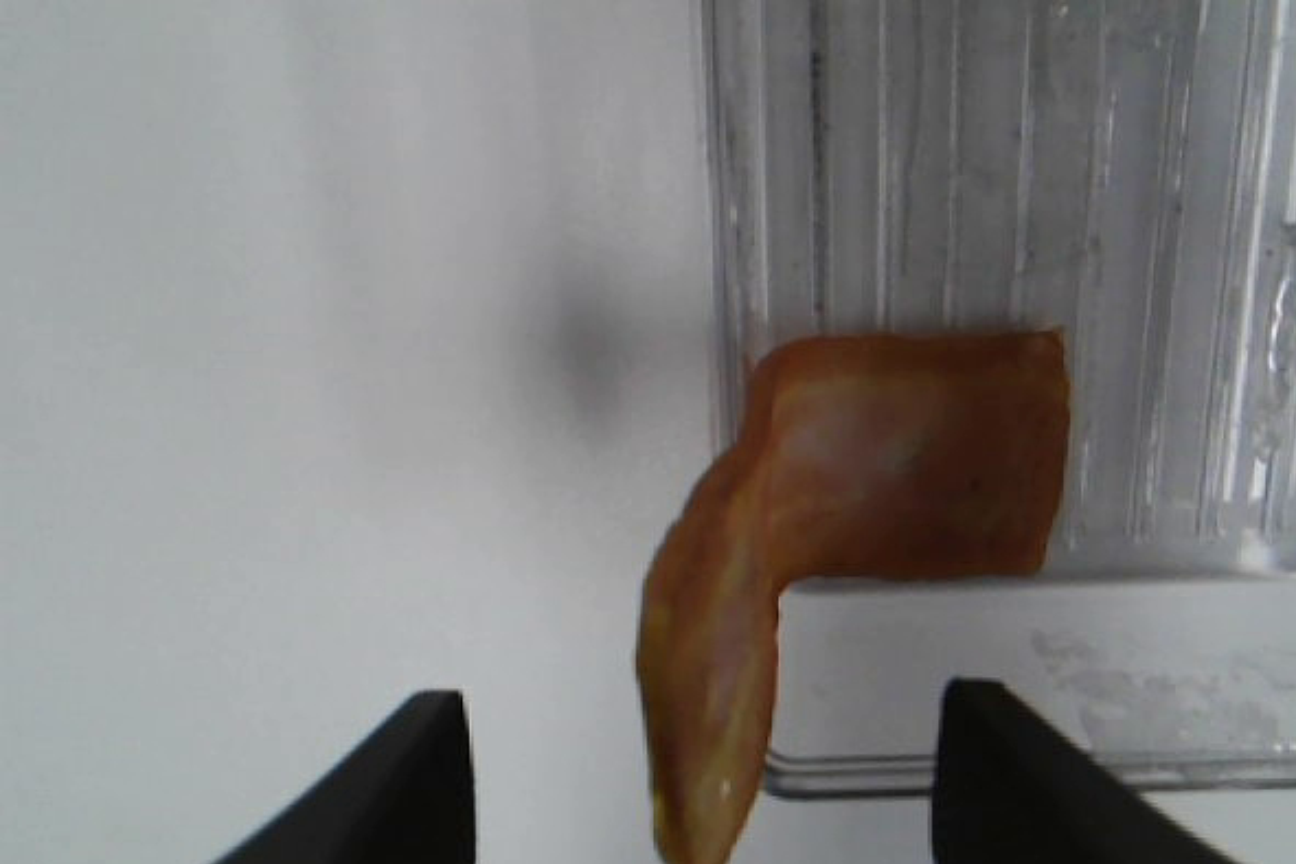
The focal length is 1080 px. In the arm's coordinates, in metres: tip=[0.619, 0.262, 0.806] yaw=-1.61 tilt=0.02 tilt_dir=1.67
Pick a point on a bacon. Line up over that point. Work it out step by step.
Bacon: at (819, 514)
Going straight down, the gripper lands at: (697, 762)
Gap right in the image ≈ 0.020 m
Gap up in the image ≈ 0.002 m
Image right, in the arm's axes = (cos(yaw), sin(yaw)) = (cos(-1.61), sin(-1.61)) = (-0.039, -0.999)
Image up, in the arm's axes = (-sin(yaw), cos(yaw)) = (0.999, -0.039)
Move = gap right × image right + gap up × image up = 0.020 × (-0.039, -0.999) + 0.002 × (0.999, -0.039) = (0.001, -0.020) m
New position = tip + move = (0.619, 0.262) + (0.001, -0.020) = (0.620, 0.242) m
Length of the move = √(0.001² + (-0.020)²) = 0.02002 m
Lined up to begin with (within 0.02 m)? 0.02002 ≥ 0.02, so no
